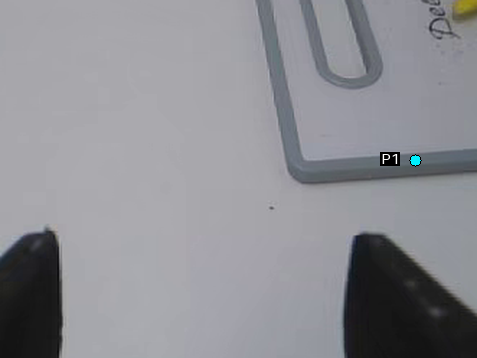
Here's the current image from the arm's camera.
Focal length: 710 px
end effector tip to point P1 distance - 292 mm.
